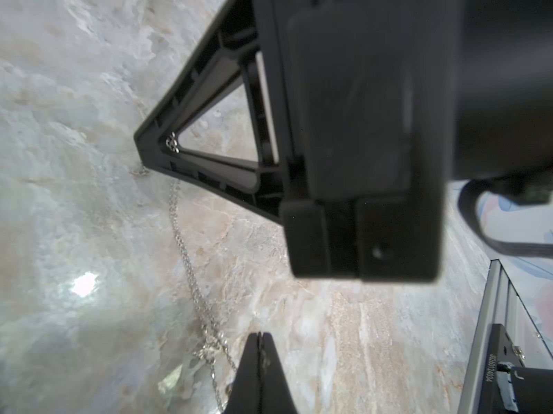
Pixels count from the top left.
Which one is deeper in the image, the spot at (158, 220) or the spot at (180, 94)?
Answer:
The spot at (158, 220)
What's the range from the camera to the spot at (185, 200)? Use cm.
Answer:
Roughly 12.9cm
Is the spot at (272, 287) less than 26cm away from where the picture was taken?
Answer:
Yes
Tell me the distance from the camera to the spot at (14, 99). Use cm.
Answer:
Roughly 9.6cm
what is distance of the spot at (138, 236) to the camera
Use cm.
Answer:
Roughly 10.8cm
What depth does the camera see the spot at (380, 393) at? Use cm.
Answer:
Roughly 17.0cm
